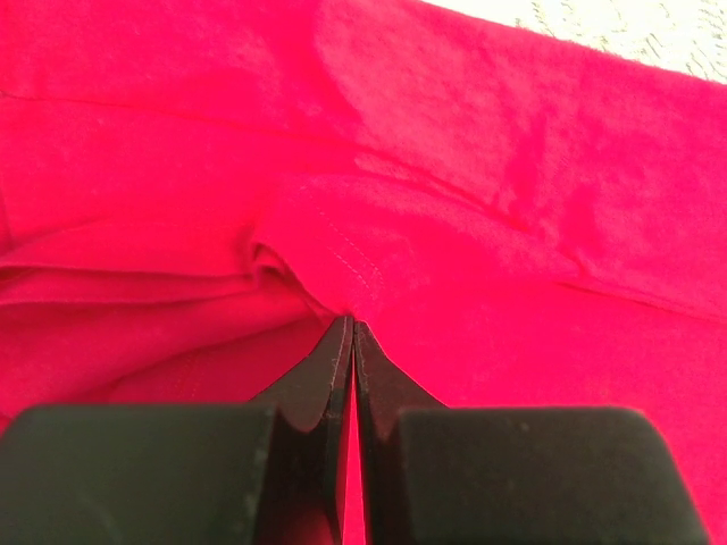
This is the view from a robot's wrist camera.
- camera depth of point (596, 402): 0.186 metres
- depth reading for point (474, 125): 0.178 metres
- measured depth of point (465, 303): 0.174 metres
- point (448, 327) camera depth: 0.172 metres
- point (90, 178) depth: 0.153 metres
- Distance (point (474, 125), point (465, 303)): 0.071 metres
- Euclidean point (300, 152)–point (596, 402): 0.159 metres
